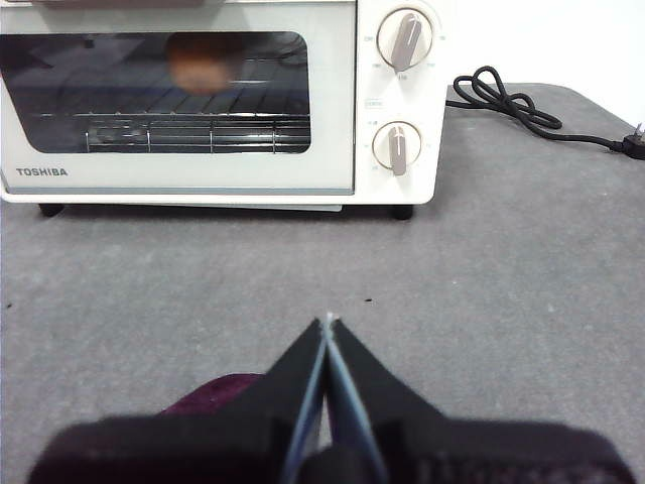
Question: How far off is point (368, 248) from whoever took this picture?
(A) 23.4 inches (B) 8.9 inches (C) 14.5 inches (D) 37.9 inches
Answer: C

Question: I want to know how far point (201, 193) is from the camera.
(A) 29.2 inches (B) 14.7 inches
Answer: B

Question: From where the camera is, is point (562, 451) the more distant one compared to point (11, 108)?
(A) No (B) Yes
Answer: A

Question: What's the range from the camera to point (207, 234)?
(A) 8.3 inches (B) 15.1 inches
Answer: B

Question: Estimate how far from the lens point (361, 81) is.
(A) 12.5 inches (B) 59.2 inches (C) 35.2 inches (D) 21.0 inches
Answer: A

Question: In this photo, does point (473, 270) lie less than 30 inches from the point the shot was taken from?
(A) No (B) Yes
Answer: B

Question: Say how far point (562, 451) is from point (368, 248).
(A) 24.9 inches (B) 12.3 inches
Answer: B

